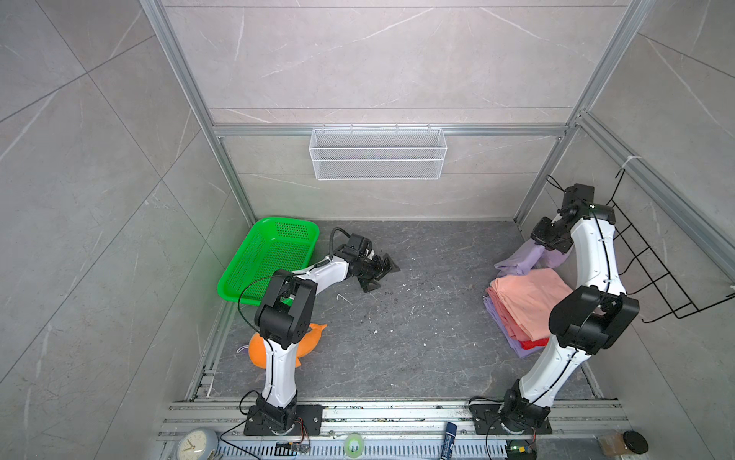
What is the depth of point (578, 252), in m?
0.581
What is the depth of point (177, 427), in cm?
74.3
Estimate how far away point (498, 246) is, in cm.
114.3
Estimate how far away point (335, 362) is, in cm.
85.3
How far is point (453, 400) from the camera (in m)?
0.798
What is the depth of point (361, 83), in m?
0.834
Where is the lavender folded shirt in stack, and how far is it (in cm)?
(521, 353), 85.8 cm
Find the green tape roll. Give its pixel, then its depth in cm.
(351, 437), 72.3 cm
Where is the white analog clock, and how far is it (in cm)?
(202, 443), 68.2 cm
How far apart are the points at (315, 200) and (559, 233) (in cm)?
87.5
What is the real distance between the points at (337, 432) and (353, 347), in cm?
22.3
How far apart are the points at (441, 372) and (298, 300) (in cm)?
53.4
